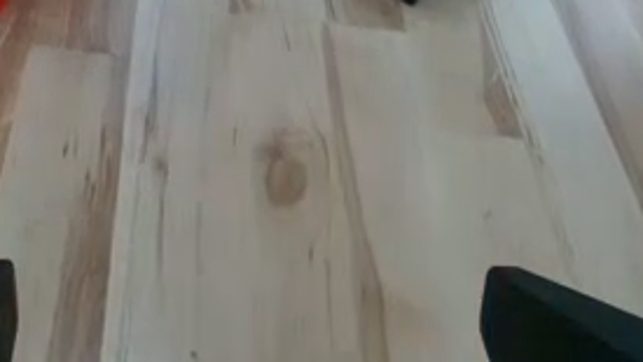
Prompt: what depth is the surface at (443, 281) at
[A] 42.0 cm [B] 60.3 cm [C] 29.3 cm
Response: C

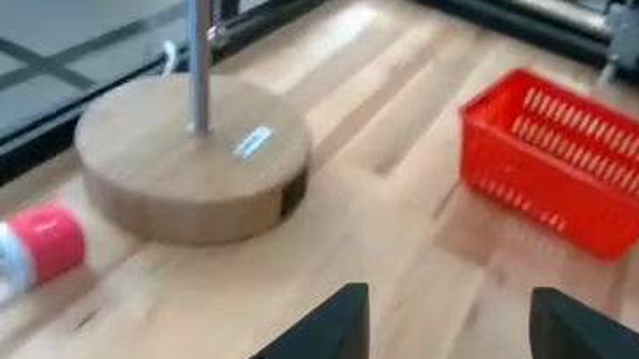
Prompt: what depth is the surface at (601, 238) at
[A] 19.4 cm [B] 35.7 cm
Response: B

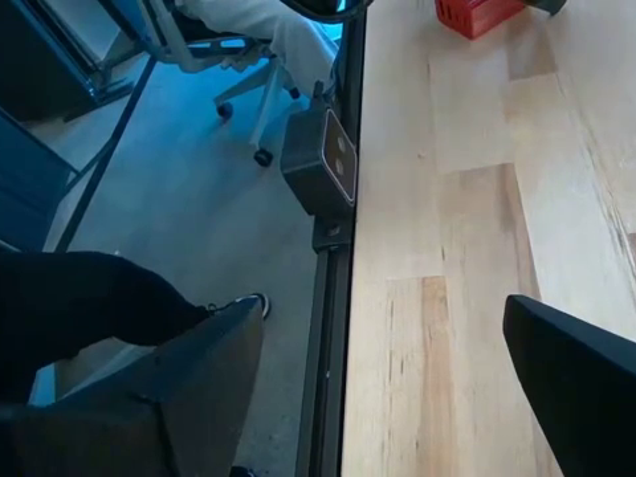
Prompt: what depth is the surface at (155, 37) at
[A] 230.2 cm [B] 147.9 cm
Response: B

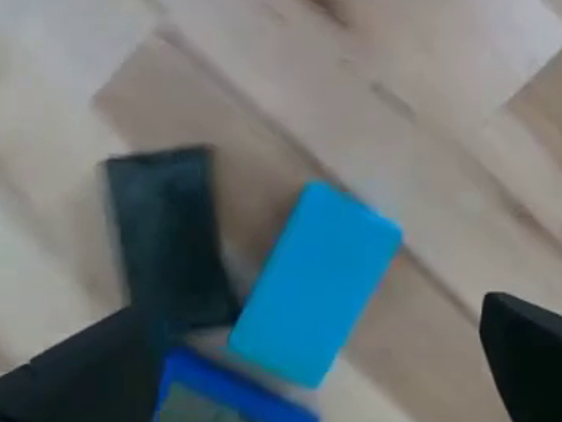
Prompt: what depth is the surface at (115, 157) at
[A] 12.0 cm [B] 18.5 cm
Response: B

